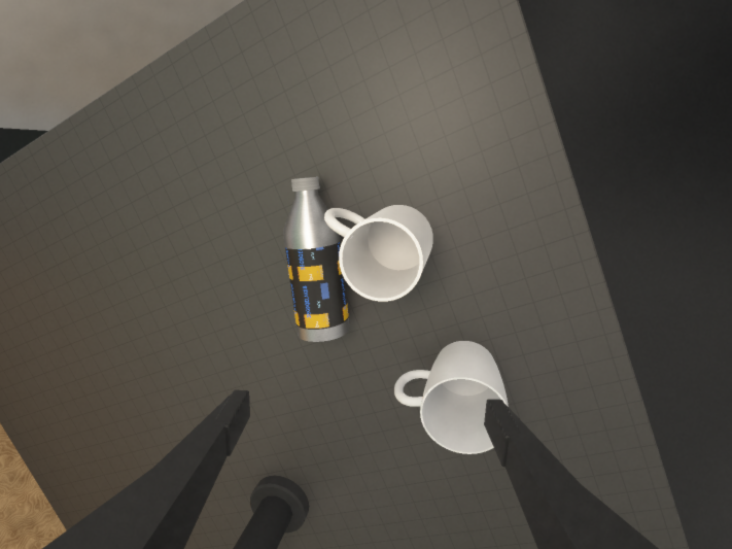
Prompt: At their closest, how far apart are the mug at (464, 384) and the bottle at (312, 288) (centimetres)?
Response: 8.0 centimetres

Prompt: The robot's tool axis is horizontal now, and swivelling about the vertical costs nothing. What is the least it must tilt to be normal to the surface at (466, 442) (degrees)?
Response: 1°

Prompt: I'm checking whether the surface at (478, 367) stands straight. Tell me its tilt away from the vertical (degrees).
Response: 2°

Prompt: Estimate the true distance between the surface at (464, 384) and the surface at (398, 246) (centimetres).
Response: 18.7 centimetres

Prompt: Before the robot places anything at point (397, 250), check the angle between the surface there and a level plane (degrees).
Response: 0°

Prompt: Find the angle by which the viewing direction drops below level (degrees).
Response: 69°

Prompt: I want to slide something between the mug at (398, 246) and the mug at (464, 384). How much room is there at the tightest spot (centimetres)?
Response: 9.5 centimetres

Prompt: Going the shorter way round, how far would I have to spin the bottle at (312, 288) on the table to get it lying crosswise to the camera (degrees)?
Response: 85°

